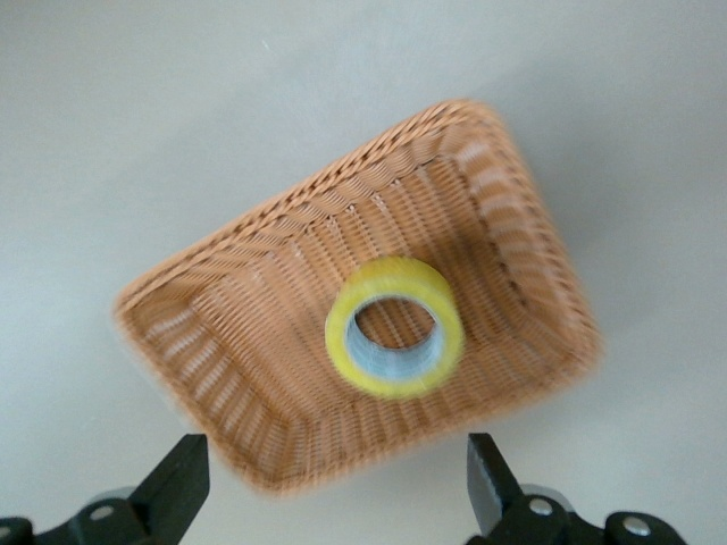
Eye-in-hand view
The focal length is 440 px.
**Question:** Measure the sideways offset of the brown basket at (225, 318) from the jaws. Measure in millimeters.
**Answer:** For the brown basket at (225, 318): 124 mm to the left.

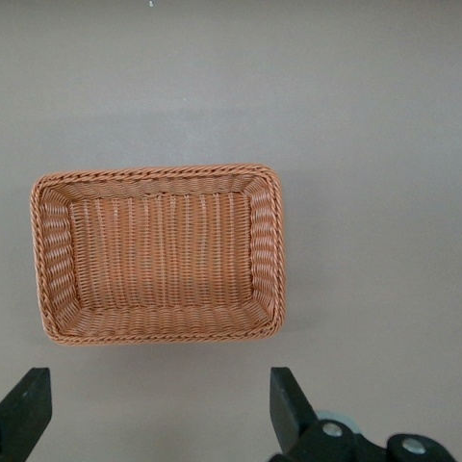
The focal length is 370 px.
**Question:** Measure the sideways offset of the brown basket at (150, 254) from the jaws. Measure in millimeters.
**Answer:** For the brown basket at (150, 254): 43 mm to the left.

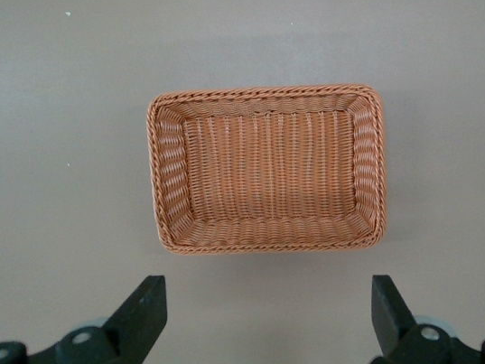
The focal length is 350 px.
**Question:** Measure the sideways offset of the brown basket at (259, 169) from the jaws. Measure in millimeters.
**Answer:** For the brown basket at (259, 169): 43 mm to the left.

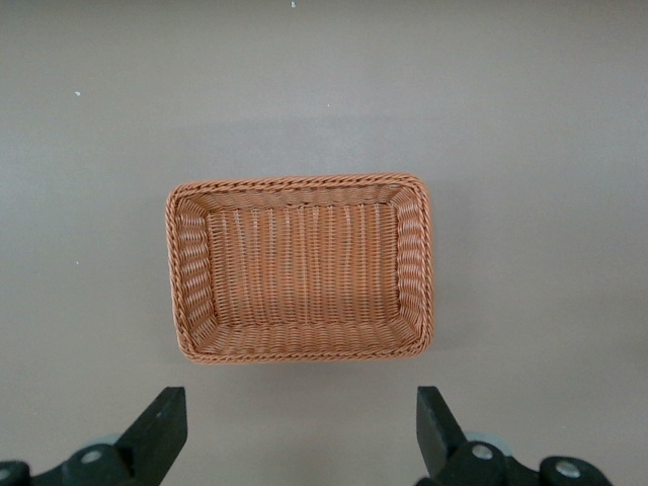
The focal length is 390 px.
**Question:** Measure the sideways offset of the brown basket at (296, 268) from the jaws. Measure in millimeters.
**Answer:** For the brown basket at (296, 268): 35 mm to the left.

